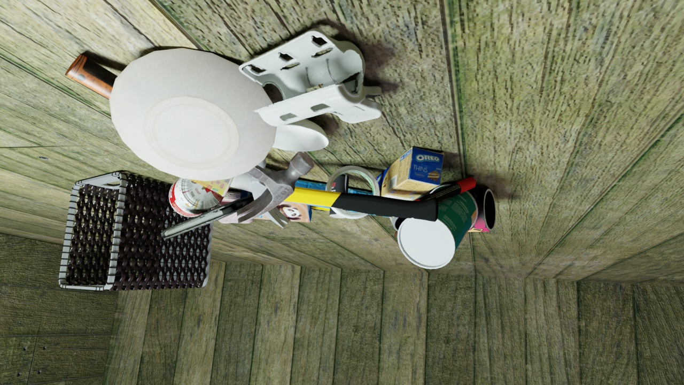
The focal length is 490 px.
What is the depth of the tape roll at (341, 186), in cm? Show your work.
Opposite edges: (325, 190), (379, 190)
True size ≈ 9.6 cm
Size in pixels = 379 - 325 = 54 px
Distance from the camera = focal length × true size / size in pixels = 490 × 9.6 / 54 = 87.1 cm
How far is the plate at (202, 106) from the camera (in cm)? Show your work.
Opposite edges: (109, 101), (272, 102)
True size ≈ 18.8 cm
Size in pixels = √((272 - 109)² + (102 - 101)²) = 163 px
Distance from the camera = focal length × true size / size in pixels = 490 × 18.8 / 163 = 56.5 cm
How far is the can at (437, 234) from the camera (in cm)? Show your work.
Opposite edges: (399, 247), (477, 209)
True size ≈ 15.4 cm
Size in pixels = √((477 - 399)² + (247 - 209)²) = 87 px
Distance from the camera = focal length × true size / size in pixels = 490 × 15.4 / 87 = 86.7 cm
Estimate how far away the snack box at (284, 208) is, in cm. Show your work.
Opposite edges: (241, 197), (311, 212)
True size ≈ 16.4 cm
Size in pixels = √((311 - 241)² + (212 - 197)²) = 72 px
Distance from the camera = focal length × true size / size in pixels = 490 × 16.4 / 72 = 111.6 cm
